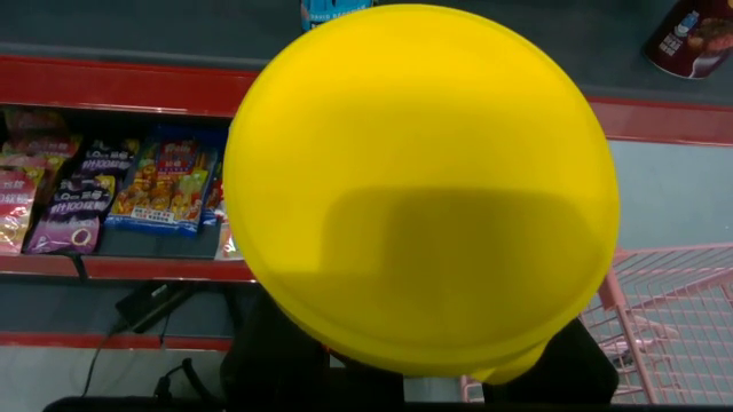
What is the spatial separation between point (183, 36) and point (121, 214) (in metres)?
0.460

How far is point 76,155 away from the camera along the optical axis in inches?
29.84

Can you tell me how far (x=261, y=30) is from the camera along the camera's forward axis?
360 millimetres

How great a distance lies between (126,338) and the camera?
98.3 cm

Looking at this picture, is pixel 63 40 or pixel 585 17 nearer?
pixel 63 40

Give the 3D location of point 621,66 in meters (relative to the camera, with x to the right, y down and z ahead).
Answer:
(0.253, -0.142, 0.375)

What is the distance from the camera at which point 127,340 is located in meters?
0.986

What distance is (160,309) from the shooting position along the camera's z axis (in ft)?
3.237

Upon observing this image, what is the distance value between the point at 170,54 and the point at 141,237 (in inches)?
18.36

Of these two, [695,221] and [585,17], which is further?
[695,221]

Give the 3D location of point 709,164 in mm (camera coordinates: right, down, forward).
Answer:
(1408, -188, 1559)

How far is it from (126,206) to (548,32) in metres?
0.711

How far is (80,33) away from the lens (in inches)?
13.24

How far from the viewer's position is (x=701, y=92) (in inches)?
14.28

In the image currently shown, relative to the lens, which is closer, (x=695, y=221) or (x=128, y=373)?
(x=128, y=373)

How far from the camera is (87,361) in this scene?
101.3 cm

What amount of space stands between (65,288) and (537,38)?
122.3cm
